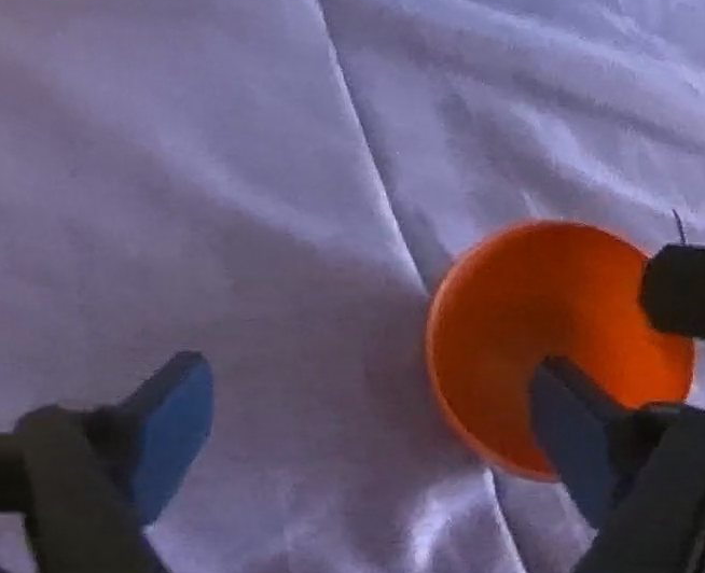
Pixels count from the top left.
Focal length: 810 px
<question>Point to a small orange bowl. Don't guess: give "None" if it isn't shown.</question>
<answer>(x=512, y=336)</answer>
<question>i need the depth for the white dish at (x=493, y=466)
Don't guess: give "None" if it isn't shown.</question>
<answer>None</answer>
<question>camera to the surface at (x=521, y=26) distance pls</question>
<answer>0.272 m</answer>
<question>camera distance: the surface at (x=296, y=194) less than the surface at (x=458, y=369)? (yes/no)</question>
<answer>no</answer>
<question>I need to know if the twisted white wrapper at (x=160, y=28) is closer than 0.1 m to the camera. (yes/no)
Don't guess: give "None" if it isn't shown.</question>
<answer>None</answer>
